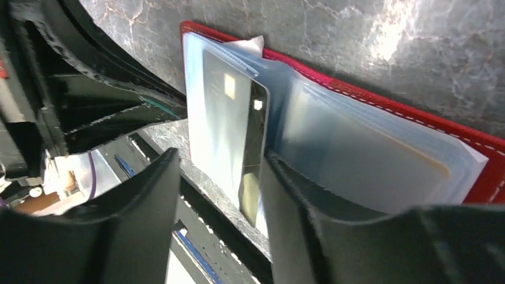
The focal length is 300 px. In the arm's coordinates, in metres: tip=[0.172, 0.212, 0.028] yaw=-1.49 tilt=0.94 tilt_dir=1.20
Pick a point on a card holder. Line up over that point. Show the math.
Card holder: at (494, 188)
Spot straight below the gripper: (238, 144)
Gap right in the picture ~ 0.094 m
Gap up in the picture ~ 0.032 m (measured in the arm's xy plane; from this camera angle, the point appears below the landing spot)
Picture right, in the arm's axes = (cos(yaw), sin(yaw)) = (cos(-1.49), sin(-1.49)) = (0.081, -0.997)
Picture up, in the arm's axes = (-sin(yaw), cos(yaw)) = (0.997, 0.081)
Move = gap right * picture right + gap up * picture up = 0.094 * (0.081, -0.997) + 0.032 * (0.997, 0.081) = (0.040, -0.091) m
Goal = tip + move = (0.172, 0.212) + (0.040, -0.091) = (0.212, 0.121) m
Distance to move = sqrt(0.040**2 + (-0.091)**2) = 0.099 m
Lined up already (within 0.02 m)? 0.099 >= 0.02, so no
